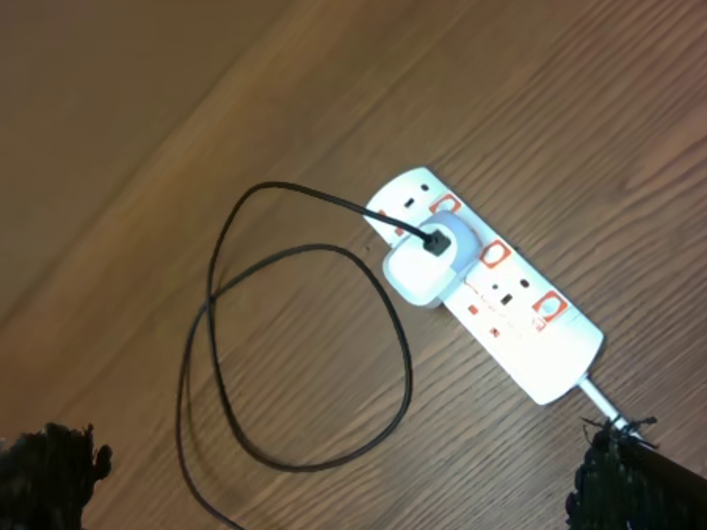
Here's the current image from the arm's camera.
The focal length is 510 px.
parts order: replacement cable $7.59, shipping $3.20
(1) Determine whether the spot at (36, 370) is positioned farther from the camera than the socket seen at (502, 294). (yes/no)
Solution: Yes
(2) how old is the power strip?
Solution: Can't tell its age from the photo.
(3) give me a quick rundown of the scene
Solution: A white power strip with red-orange markings lies on a brown wood-grain surface, with a white adapter plugged into it. A black cable runs from the adapter and curls into a loop to the left. Dark, ragged-looking gripper tips show at the bottom corners.
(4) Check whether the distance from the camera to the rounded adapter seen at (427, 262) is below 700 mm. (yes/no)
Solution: Yes
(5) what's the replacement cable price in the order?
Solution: $7.59
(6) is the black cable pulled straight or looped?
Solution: Looped
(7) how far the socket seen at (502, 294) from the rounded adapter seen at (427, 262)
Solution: ~59 mm
